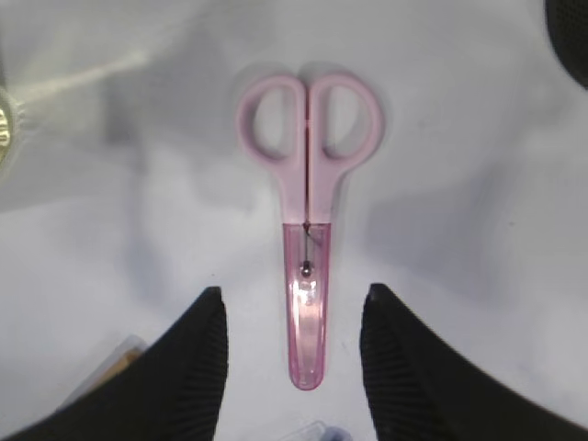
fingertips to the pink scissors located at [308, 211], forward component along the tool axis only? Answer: 0.056 m
